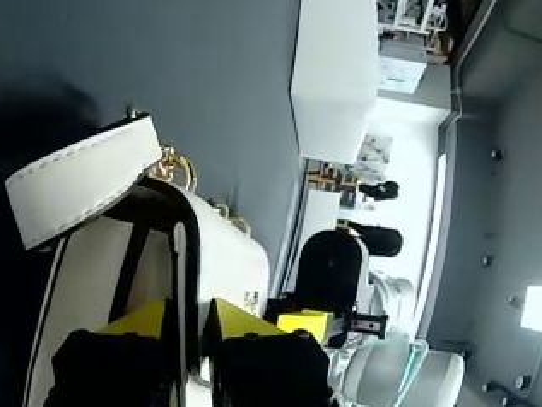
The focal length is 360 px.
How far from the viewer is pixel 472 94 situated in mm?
5461

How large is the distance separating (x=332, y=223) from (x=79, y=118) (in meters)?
1.662

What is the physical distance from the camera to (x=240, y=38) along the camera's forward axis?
0.919 ft

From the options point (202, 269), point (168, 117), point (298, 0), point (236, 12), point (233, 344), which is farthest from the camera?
point (298, 0)

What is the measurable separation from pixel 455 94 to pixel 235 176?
6.556 metres

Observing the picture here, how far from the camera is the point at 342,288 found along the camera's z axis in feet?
1.109

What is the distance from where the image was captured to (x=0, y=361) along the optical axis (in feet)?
0.290

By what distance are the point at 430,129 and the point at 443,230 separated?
1.746 m

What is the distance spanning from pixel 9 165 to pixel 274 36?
388mm

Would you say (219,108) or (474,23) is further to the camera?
(474,23)

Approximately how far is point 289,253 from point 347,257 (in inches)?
40.63

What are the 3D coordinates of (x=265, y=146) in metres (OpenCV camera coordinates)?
(-0.006, -0.072, 0.454)

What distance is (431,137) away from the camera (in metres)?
5.941

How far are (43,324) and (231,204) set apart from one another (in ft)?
0.801

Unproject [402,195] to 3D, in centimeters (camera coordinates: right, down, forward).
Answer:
(225.8, -9.6, 589.0)

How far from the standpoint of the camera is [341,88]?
1.853 feet

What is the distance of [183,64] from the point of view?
7.34 inches

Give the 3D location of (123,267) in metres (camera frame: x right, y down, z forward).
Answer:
(-0.047, 0.021, 0.109)

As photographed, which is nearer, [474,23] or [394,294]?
[394,294]

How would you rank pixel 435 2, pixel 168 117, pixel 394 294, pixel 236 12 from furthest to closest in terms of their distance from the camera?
pixel 435 2, pixel 394 294, pixel 236 12, pixel 168 117

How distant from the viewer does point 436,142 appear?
233.61 inches

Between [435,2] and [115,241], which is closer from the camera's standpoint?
[115,241]

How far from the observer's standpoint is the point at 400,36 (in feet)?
15.137
